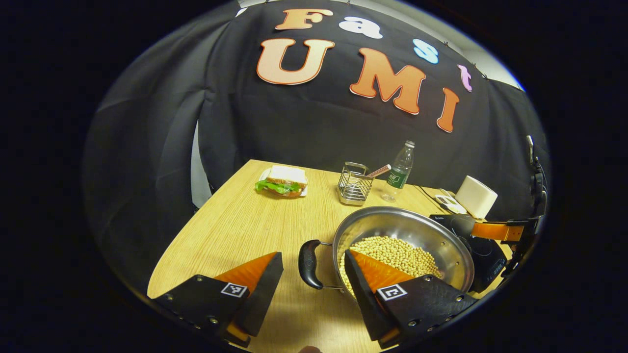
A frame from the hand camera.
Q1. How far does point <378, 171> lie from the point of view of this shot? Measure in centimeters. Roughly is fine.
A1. 37 cm, roughly.

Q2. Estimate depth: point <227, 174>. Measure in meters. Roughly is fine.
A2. Its depth is about 0.76 m.

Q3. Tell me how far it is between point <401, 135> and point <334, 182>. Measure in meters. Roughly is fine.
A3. It's about 0.46 m.

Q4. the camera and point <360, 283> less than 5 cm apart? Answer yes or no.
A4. no

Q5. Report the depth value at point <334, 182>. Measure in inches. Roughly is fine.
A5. Roughly 22 in from the viewpoint.

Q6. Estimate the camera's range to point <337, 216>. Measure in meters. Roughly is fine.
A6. I'd estimate 0.37 m.

